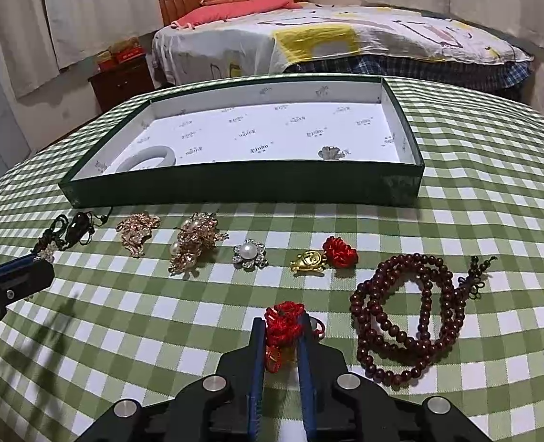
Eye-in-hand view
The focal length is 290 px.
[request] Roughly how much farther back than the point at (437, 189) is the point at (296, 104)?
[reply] 14.7 cm
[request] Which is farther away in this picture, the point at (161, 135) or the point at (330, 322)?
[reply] the point at (161, 135)
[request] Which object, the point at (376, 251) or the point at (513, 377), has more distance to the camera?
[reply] the point at (376, 251)
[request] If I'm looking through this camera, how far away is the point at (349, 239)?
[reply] 18.0 cm
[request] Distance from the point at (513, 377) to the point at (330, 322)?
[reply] 10.7 cm
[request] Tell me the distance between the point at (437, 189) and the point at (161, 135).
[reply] 32.2 cm
